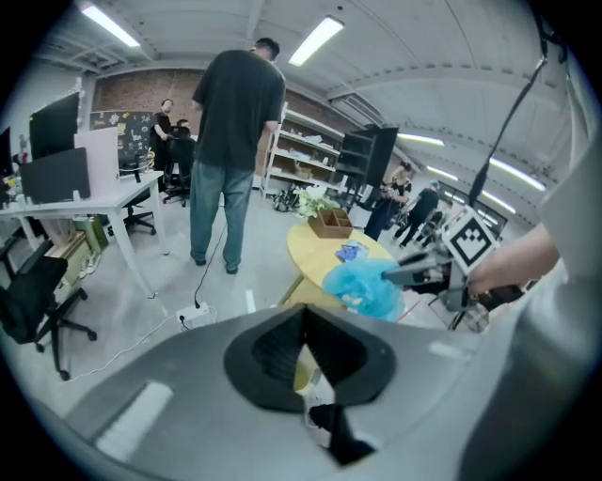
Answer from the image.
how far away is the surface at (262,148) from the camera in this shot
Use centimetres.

295.8 cm.

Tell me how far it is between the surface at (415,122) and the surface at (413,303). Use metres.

3.918 m.

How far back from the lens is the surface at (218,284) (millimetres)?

1028 mm.

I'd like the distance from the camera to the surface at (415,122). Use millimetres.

2323 mm.

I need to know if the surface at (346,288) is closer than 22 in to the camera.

Yes.

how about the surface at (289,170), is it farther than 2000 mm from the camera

Yes.

